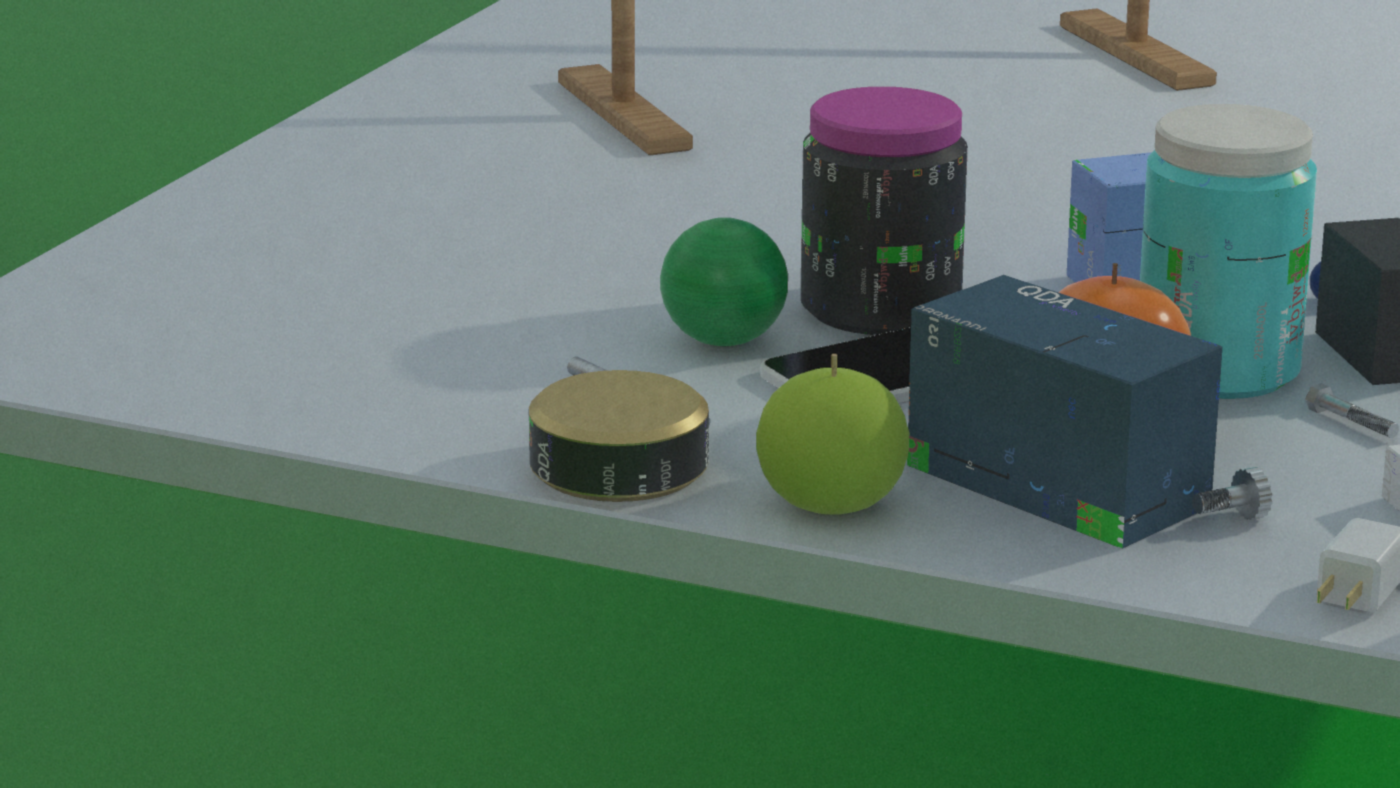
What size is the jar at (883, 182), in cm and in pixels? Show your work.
Actual size: about 13.3 cm
Edges: (878, 333), (887, 86)
Apparent size = sqrt((887 - 878)^2 + (333 - 86)^2) = 247 px
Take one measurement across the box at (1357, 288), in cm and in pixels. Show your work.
Actual size: about 8.0 cm
Edges: (1357, 220), (1357, 370)
Apparent size = 370 - 220 = 150 px
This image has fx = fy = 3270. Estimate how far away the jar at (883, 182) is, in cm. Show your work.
Distance from the camera = focal length * actual size / apparent size = 3270 * 13.3 / 247 = 176.1 cm
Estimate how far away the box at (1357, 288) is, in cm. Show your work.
Distance from the camera = focal length * actual size / apparent size = 3270 * 8.0 / 150 = 174.4 cm
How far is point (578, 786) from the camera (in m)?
2.51
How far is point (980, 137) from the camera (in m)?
2.03
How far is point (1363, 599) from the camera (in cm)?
140.8
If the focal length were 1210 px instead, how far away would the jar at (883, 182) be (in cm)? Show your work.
Distance from the camera = focal length * actual size / apparent size = 1210 * 13.3 / 247 = 65.2 cm
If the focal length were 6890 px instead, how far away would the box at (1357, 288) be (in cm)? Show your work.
Distance from the camera = focal length * actual size / apparent size = 6890 * 8.0 / 150 = 367.5 cm
